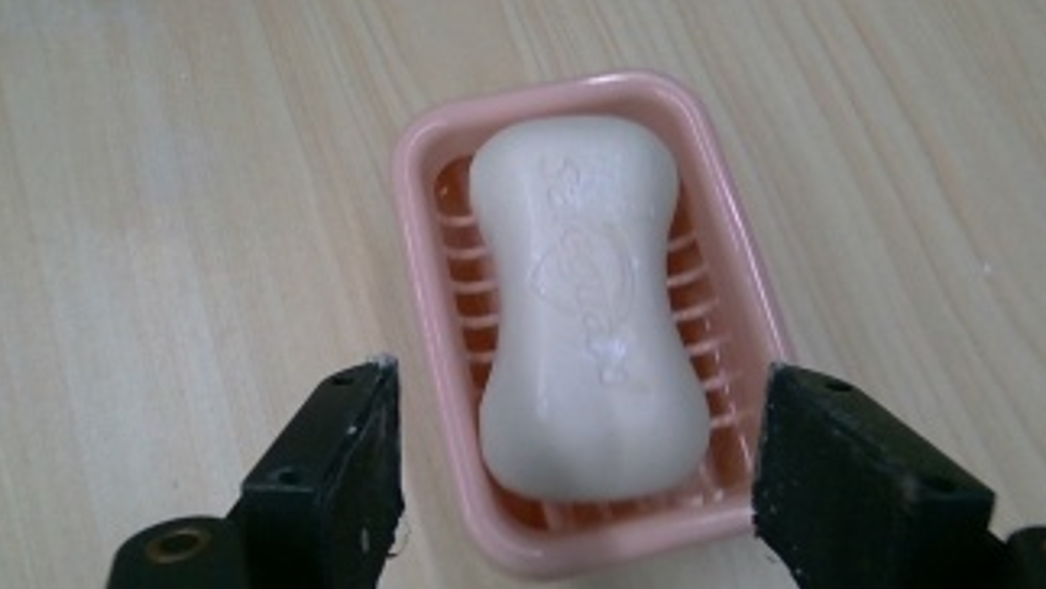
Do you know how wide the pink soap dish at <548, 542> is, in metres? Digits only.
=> 0.082
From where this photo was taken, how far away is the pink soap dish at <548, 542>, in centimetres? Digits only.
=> 14.9
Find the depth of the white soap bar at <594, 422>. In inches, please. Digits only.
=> 5.6
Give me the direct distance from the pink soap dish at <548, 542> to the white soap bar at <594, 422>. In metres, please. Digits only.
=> 0.028
